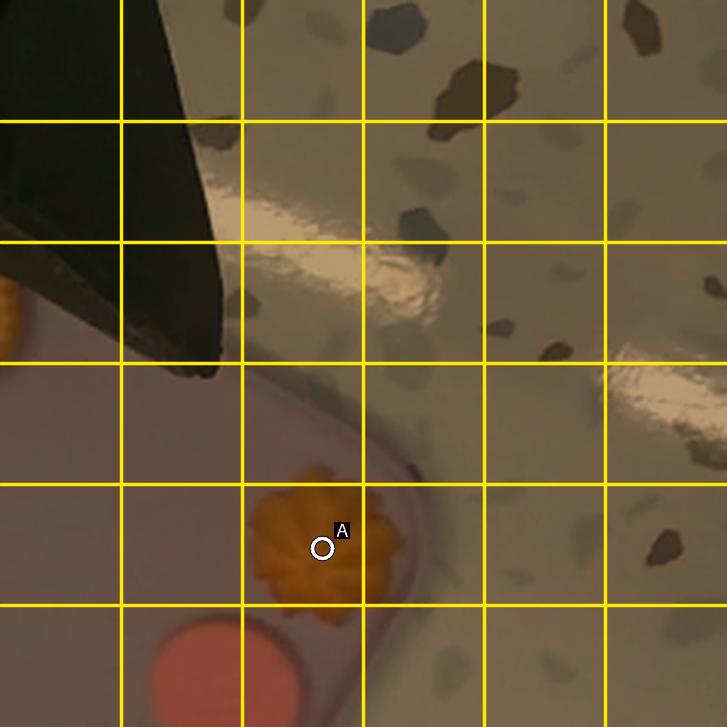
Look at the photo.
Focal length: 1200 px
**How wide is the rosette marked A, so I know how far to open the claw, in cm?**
3.9 cm

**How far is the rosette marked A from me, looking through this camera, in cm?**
32.6 cm

